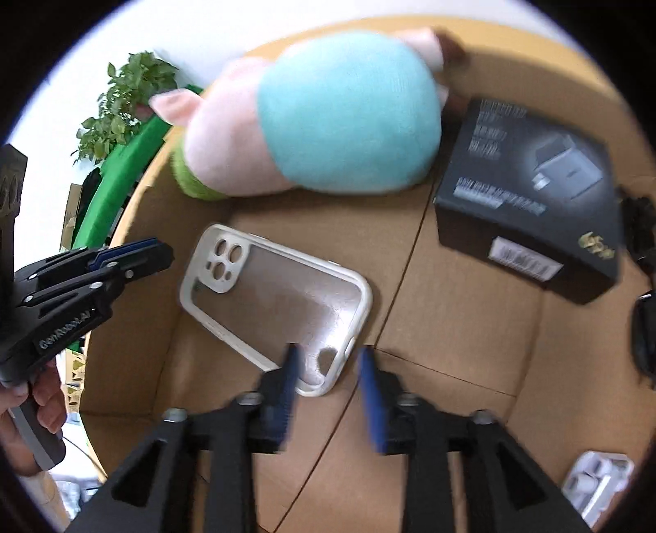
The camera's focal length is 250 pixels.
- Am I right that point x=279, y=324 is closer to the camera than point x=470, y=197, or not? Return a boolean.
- False
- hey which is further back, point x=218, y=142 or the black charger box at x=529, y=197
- Point x=218, y=142
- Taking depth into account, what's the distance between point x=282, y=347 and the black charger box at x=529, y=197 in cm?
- About 15.1 centimetres
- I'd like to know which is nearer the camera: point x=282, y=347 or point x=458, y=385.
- Point x=458, y=385
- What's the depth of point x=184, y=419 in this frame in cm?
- About 6.6 centimetres
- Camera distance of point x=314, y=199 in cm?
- About 16.6 centimetres
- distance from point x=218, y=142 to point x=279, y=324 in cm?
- About 11.4 centimetres
